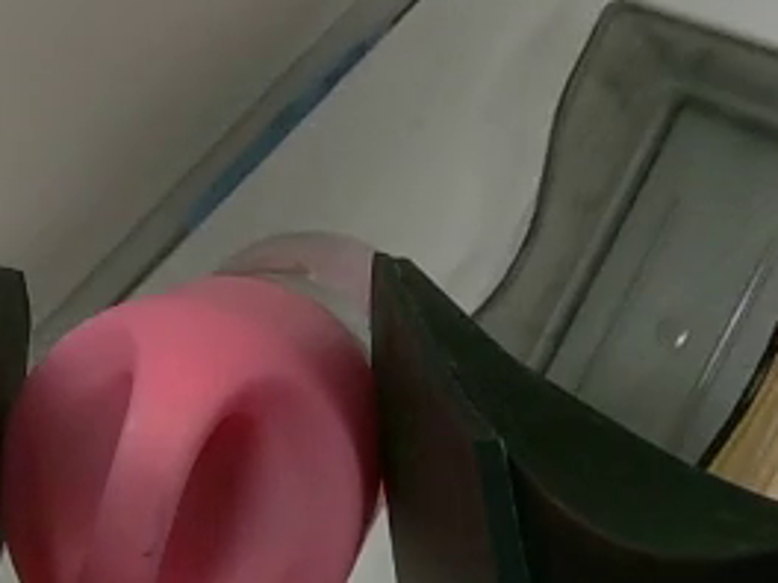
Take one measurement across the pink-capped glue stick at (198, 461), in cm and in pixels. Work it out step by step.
Physical size ≈ 3.9 cm
Endpoints: (5, 469), (376, 454)
Apparent size = √((376 − 5)² + (469 − 454)²) = 371 px
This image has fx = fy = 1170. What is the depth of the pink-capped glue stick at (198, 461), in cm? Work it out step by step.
Distance = focal length × physical size / apparent size = 1170 × 3.9 / 371 = 12.3 cm
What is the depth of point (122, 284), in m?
0.479
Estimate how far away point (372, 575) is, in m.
0.396
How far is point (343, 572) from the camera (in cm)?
12.2
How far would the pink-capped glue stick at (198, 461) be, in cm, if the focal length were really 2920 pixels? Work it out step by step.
Distance = focal length × physical size / apparent size = 2920 × 3.9 / 371 = 30.7 cm
